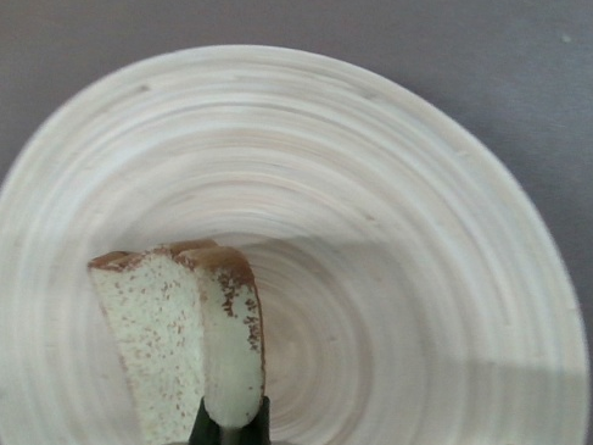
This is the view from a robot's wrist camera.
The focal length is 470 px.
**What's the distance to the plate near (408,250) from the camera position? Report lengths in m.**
0.210 m

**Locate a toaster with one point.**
I can't spot any toaster.

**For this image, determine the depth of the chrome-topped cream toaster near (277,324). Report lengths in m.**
I don't see a chrome-topped cream toaster.

